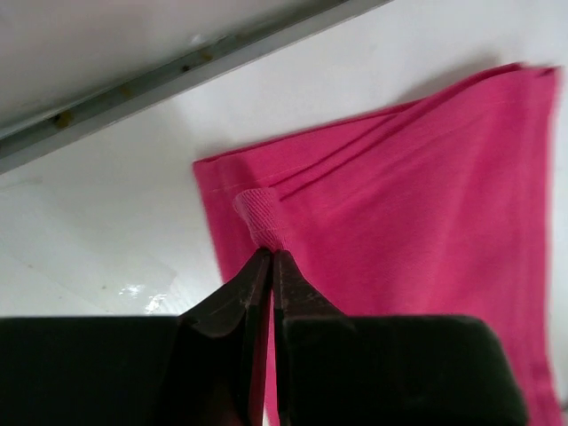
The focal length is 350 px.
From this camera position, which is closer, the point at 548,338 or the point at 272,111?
the point at 272,111

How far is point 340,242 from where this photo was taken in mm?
199

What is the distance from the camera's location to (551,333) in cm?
25.5

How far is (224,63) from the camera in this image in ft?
0.565

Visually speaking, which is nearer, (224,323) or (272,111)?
(224,323)

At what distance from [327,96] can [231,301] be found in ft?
0.421

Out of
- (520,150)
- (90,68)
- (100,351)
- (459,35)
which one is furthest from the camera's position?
(520,150)

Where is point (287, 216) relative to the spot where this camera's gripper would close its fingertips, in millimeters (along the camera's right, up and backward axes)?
(7, 17, -34)

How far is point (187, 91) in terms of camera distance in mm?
168

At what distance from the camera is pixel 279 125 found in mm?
179

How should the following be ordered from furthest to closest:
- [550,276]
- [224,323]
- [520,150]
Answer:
[550,276] > [520,150] > [224,323]

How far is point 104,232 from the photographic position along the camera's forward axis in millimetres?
182

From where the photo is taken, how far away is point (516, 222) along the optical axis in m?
0.217

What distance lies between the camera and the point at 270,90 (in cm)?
17.3

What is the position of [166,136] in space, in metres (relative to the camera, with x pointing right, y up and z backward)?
(-0.060, 0.041, -0.173)

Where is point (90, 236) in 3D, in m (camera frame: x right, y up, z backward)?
(-0.104, -0.010, -0.182)

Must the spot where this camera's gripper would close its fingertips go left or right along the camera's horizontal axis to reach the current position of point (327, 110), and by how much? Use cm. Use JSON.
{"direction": "right", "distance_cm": 2.7}

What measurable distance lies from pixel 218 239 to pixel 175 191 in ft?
0.112

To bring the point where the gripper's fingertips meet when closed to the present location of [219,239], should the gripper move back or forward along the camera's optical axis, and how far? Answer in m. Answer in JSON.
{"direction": "forward", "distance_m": 0.040}

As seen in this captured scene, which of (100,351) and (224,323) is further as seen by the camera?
(224,323)

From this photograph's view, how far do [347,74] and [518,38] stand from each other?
97 millimetres

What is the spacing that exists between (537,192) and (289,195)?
15.7cm

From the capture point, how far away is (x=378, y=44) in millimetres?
175

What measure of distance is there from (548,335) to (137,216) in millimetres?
297

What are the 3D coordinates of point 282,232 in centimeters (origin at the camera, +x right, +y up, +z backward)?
(-0.2, -0.7, -17.2)

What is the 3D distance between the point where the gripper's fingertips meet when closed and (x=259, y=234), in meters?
0.016

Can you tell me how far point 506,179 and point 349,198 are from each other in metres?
0.099
